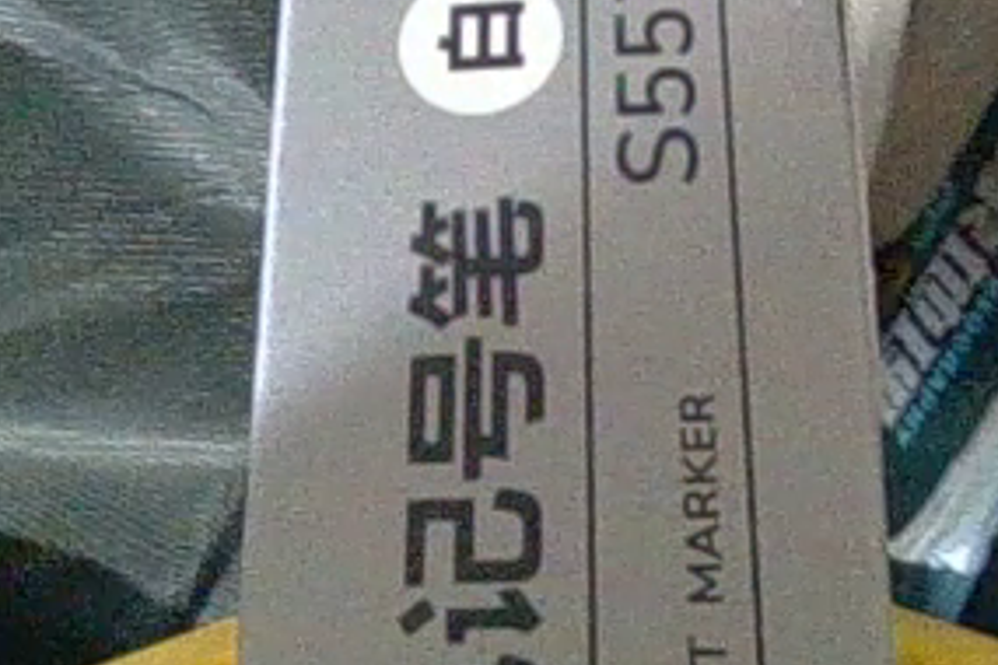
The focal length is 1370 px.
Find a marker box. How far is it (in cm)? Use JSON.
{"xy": [569, 358], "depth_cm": 6.9}
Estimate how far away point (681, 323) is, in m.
0.069
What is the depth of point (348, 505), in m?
0.068
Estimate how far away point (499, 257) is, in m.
0.071
